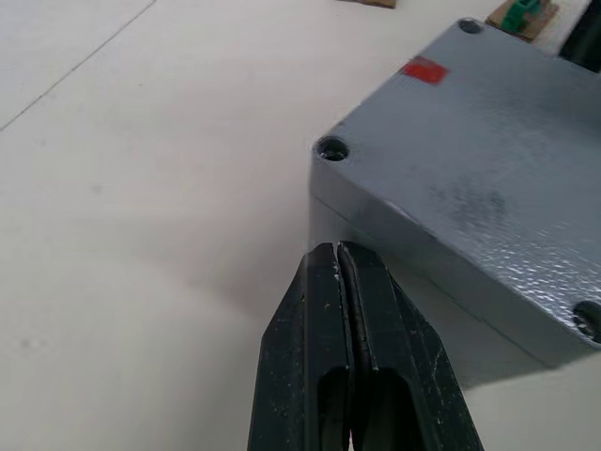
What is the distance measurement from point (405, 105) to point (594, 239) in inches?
1.89

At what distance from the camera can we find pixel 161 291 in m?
0.116

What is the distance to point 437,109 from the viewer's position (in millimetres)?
87

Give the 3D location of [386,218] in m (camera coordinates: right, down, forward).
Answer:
(0.018, -0.001, 0.078)

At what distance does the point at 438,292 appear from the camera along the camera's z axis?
81 millimetres

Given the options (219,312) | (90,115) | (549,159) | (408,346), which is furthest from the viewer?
(90,115)

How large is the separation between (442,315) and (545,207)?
0.032m

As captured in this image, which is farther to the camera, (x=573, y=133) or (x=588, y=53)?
(x=588, y=53)

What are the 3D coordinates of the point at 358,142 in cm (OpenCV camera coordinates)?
(1.2, -1.8, 8.0)

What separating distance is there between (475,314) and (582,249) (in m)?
0.023

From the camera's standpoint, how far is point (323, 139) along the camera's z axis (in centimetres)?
7.9

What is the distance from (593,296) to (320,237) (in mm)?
60

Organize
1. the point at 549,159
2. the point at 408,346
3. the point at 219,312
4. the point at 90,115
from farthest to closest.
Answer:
the point at 90,115
the point at 219,312
the point at 549,159
the point at 408,346

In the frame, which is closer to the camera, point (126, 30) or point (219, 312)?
point (219, 312)

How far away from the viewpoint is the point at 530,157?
3.19 inches

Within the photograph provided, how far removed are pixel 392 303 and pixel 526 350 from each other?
0.031 meters

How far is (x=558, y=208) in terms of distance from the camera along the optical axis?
74mm

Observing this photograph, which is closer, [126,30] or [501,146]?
[501,146]

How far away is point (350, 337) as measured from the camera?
64 mm

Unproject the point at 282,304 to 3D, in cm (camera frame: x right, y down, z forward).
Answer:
(-0.4, 1.6, 7.1)

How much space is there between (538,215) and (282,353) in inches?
2.27

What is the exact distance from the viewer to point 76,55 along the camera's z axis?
0.584 ft

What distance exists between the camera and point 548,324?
0.064 meters
